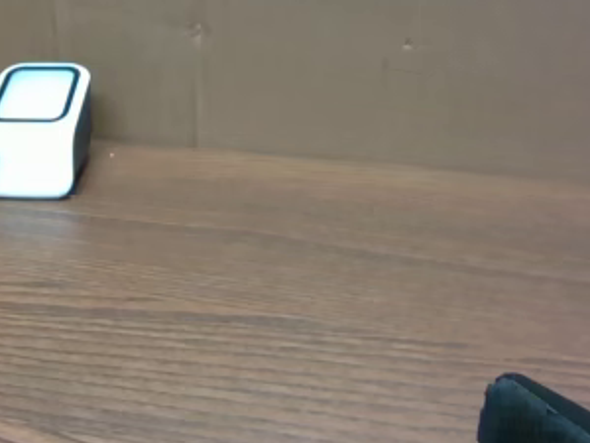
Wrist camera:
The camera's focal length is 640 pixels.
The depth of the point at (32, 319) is 39 cm.
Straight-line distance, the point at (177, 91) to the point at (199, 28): 7 cm.
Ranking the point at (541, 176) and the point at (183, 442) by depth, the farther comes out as the point at (541, 176).
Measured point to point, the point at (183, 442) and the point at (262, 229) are 22 cm apart.
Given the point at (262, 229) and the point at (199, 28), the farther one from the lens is the point at (199, 28).
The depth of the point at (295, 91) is 61 cm.
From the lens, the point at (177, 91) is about 62 cm away.
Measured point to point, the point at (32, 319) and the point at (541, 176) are 46 cm apart.
